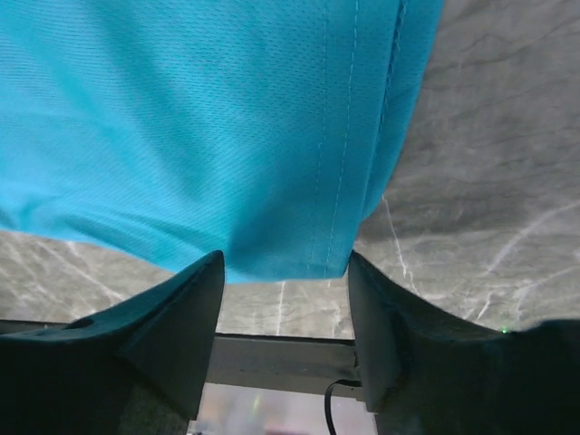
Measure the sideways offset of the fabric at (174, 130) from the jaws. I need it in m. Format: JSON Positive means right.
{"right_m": -0.037}
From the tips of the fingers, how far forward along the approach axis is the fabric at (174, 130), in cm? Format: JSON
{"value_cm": 1.9}
